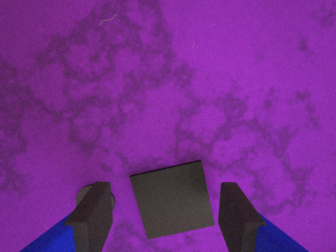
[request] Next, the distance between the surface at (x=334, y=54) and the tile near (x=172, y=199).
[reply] 5.2 in
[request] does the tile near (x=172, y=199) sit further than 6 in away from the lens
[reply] no
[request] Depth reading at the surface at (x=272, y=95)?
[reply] 4.4 in
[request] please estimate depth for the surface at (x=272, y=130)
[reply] 4.5 in
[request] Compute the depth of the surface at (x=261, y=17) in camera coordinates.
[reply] 4.1 in
